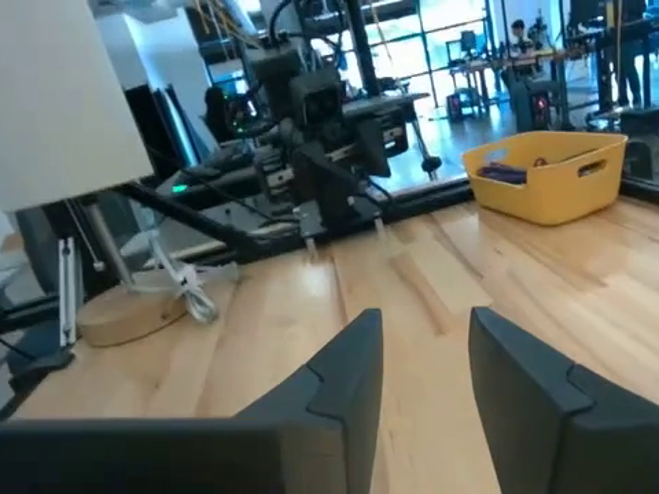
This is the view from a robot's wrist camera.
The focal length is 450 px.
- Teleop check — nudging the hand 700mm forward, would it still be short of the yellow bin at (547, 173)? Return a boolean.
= false
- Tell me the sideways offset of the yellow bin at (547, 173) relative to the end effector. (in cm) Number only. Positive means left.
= -17.2
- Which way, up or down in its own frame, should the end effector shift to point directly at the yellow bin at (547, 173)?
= down
